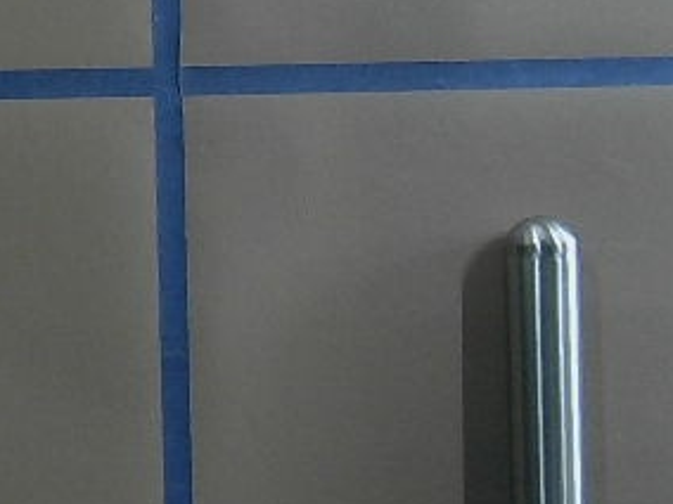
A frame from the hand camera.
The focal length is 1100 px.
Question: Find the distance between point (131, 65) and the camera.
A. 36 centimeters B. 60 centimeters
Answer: A

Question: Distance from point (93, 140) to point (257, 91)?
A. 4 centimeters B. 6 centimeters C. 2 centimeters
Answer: B

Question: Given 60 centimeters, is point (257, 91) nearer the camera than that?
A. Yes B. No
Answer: A

